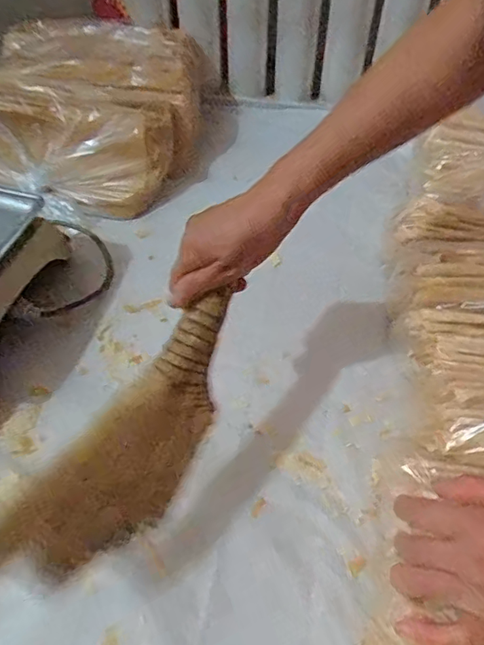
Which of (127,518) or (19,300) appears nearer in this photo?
(127,518)

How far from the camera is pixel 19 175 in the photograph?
0.713 m

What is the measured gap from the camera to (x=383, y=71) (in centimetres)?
34.7

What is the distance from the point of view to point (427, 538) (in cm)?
35.7

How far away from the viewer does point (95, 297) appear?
61.8 cm

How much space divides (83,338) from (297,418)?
0.865 feet

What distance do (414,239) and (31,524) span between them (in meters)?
0.441

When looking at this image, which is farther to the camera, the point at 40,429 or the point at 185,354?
the point at 40,429

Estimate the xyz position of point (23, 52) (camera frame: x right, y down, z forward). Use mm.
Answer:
(-336, -417, 749)

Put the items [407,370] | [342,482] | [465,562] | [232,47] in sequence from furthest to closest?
[232,47], [407,370], [342,482], [465,562]

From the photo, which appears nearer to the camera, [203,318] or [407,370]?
[203,318]

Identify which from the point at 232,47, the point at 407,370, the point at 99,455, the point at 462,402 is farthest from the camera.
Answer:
the point at 232,47

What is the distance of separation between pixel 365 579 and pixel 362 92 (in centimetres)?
40.9

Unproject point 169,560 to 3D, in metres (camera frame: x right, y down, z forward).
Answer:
(-0.062, 0.206, 0.458)

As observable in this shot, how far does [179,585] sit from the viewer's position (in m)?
0.449

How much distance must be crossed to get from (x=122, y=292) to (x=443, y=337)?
38.3 cm

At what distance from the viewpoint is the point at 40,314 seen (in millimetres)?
580

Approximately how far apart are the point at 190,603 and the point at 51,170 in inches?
21.67

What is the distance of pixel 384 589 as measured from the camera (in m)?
0.446

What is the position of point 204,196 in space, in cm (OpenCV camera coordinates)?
(-5.6, -19.2, 74.5)

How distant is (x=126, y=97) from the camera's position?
27.62 inches

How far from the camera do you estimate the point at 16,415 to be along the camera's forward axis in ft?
1.770

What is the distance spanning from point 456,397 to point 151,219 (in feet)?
1.551
